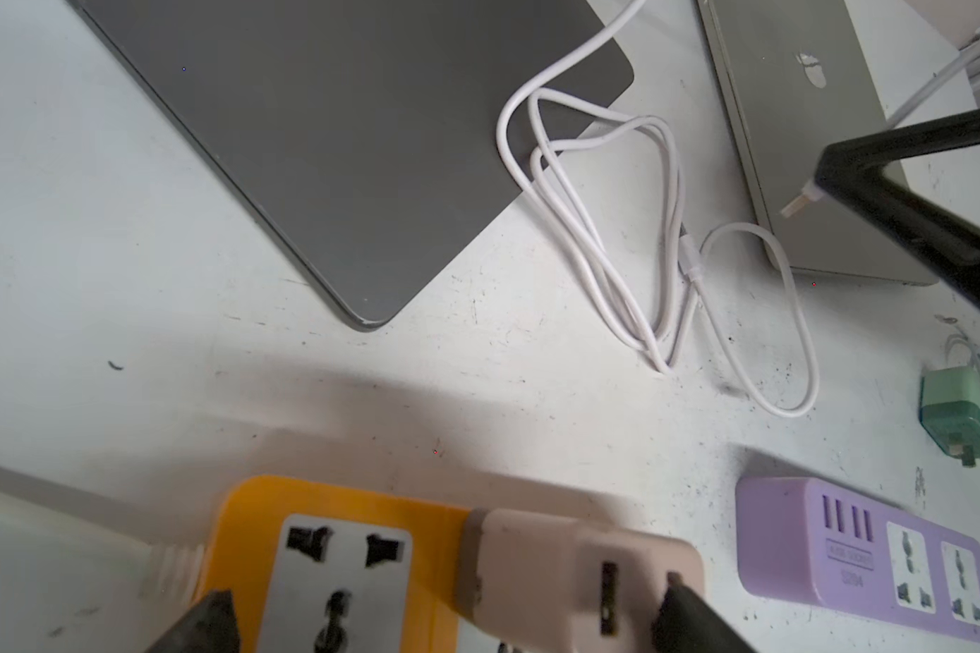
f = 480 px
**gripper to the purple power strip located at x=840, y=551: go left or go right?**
right

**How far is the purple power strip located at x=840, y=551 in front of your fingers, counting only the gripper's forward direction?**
0.079 m

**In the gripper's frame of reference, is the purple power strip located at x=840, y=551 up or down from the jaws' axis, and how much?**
0.077 m down

